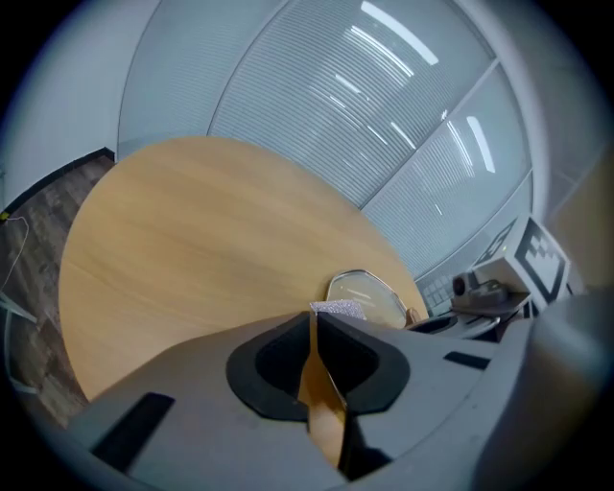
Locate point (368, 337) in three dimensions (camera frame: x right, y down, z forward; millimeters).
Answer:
(28, 45, 60)

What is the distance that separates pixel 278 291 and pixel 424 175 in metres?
1.014

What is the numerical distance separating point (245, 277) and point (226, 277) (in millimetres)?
21

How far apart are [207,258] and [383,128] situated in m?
0.899

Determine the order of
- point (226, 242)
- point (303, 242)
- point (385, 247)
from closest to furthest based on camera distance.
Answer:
point (226, 242) < point (303, 242) < point (385, 247)

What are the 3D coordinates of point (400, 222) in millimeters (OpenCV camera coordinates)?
(629, -148, 911)

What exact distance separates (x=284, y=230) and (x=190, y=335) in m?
0.205

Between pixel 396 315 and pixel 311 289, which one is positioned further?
pixel 396 315

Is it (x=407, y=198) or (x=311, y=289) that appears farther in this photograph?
(x=407, y=198)

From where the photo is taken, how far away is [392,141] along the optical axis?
0.614 metres

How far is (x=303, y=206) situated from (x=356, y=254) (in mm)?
189

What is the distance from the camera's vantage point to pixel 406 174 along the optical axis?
706mm

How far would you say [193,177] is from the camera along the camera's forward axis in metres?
0.201

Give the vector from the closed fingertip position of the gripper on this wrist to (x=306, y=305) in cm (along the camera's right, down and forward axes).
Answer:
(-1.3, 2.6, 6.8)

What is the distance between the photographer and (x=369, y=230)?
2.021 feet

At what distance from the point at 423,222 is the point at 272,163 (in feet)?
3.470

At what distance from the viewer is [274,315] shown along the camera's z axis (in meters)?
0.145

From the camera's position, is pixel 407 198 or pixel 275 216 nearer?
pixel 275 216

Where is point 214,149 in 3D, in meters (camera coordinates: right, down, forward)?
(-0.266, -0.264, 0.314)

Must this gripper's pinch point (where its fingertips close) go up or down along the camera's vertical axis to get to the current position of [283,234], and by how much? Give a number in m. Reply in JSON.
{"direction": "up", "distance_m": 0.070}

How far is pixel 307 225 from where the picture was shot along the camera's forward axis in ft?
1.046

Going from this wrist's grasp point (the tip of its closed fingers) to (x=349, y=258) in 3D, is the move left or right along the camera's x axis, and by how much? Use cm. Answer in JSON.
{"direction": "right", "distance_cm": 8.4}

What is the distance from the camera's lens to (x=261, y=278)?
0.545 feet

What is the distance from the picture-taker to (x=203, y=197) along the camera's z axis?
191mm

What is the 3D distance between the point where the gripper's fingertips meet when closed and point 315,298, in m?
0.086

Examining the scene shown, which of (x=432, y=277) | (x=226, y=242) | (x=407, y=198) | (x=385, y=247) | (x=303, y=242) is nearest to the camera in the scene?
(x=226, y=242)

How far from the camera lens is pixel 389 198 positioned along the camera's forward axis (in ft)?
2.672
